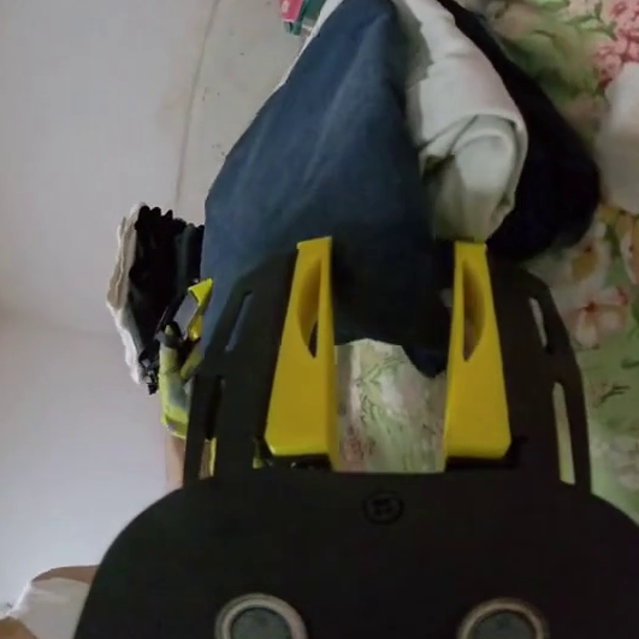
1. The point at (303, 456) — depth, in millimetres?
68
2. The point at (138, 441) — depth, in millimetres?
1669
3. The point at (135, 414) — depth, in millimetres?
1734
